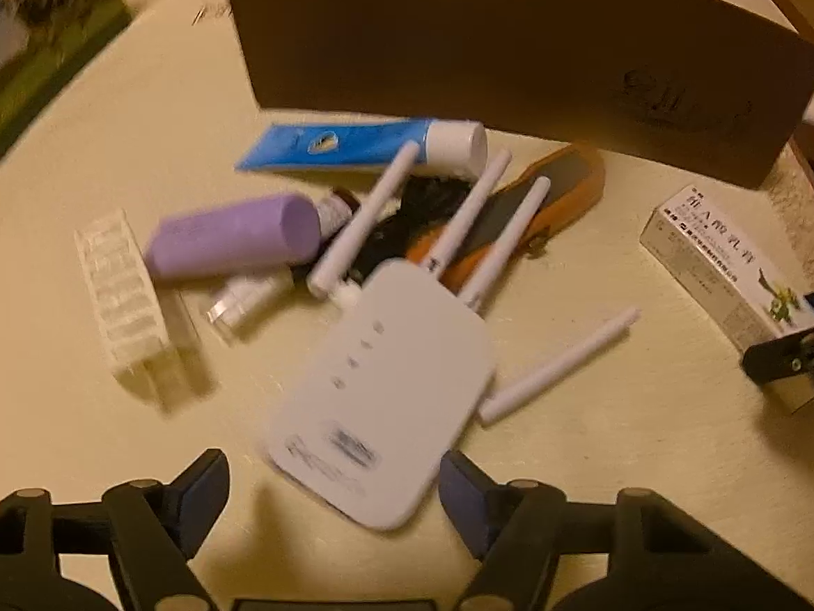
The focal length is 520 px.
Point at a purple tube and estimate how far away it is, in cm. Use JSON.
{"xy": [271, 231], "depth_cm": 19.7}
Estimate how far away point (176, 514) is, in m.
0.10
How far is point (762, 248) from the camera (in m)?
0.23
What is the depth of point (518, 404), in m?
0.20
